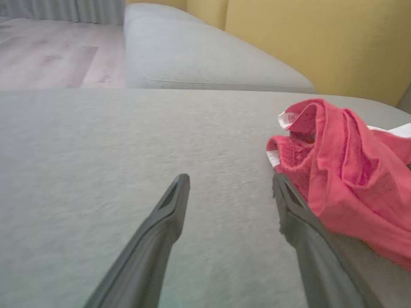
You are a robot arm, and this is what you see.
Depth estimate for the crumpled garment at 362,183, please. (in mm) 119 mm
Can you tell how far the spot at pixel 98,171 is from the camera? (in mm) 166 mm
What's the length of the vector from the crumpled garment at 362,183 to the yellow back cushion at 332,43? (in mm) 697 mm
Is the spot at pixel 200,231 nearer the camera than the yellow back cushion at 332,43, or is it the reverse? the spot at pixel 200,231
In terms of depth, which comes first from the camera: the spot at pixel 398,34 or the spot at pixel 332,54? the spot at pixel 398,34
What's the range from the camera to the spot at pixel 227,17? (in mm) 1400 mm
How far away from the viewer does the spot at pixel 407,141 sit? (in mm) 177 mm
